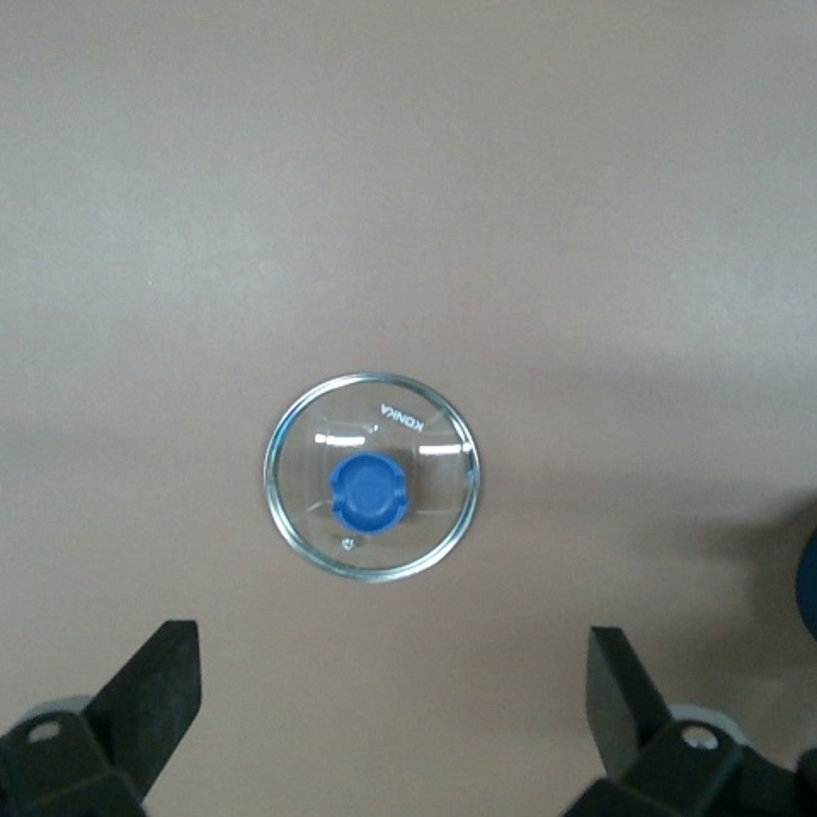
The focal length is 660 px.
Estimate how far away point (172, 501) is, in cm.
53.8
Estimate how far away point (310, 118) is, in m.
0.498
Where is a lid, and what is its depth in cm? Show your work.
Pixel: (371, 463)
Endpoints: (266, 477), (479, 477)
Size in the image = 479 - 266 = 213 px
True size ≈ 17.2 cm
Depth = focal length * true size / size in the image = 660 * 17.2 / 213 = 53.3 cm
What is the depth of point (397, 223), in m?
0.511
